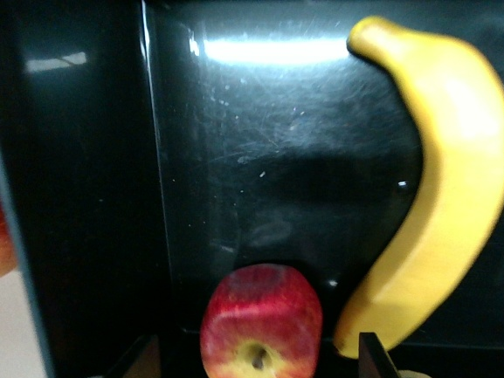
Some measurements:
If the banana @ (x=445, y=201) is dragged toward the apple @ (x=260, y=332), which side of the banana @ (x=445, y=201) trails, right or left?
right
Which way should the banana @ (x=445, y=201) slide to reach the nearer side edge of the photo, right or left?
right
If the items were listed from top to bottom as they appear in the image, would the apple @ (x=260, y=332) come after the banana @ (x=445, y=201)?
yes
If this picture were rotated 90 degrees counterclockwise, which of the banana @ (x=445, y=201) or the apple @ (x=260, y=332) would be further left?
the banana
